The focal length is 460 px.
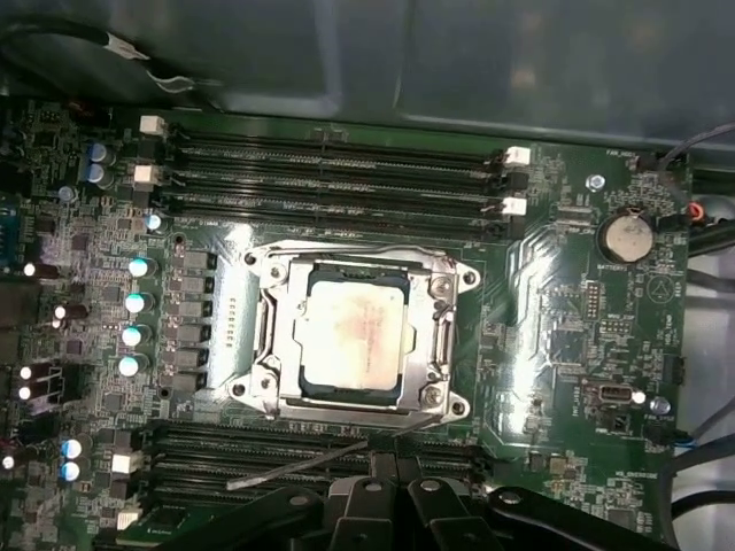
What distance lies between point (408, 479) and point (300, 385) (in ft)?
0.26

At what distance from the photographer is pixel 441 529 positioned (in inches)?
3.62

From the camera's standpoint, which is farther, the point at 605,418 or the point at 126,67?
the point at 605,418

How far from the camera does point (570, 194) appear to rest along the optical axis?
201mm

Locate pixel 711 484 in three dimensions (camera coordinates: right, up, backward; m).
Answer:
(0.160, -0.095, -0.209)

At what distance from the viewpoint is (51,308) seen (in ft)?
0.65

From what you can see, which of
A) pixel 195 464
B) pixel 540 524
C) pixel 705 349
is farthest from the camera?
pixel 705 349

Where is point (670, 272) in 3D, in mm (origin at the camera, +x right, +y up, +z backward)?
(135, 4, -200)

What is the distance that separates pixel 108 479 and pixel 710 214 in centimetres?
30.2

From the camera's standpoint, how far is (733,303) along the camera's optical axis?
0.21 m

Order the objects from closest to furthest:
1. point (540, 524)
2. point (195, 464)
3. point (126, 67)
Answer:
point (540, 524) < point (126, 67) < point (195, 464)

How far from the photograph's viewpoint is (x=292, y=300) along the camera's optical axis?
7.54 inches

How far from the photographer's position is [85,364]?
19.7 cm

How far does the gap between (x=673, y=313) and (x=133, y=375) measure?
236mm

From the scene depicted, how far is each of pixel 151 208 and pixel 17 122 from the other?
0.08 m

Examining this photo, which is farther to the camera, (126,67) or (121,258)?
(121,258)

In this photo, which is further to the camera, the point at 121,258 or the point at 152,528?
the point at 121,258

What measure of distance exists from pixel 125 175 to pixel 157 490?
13.7 centimetres

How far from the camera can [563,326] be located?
199 millimetres

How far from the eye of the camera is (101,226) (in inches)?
7.82

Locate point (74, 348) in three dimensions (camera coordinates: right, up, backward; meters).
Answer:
(-0.128, -0.029, -0.196)

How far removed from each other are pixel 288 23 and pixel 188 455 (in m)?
0.17

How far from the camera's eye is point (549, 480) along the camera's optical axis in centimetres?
19.7
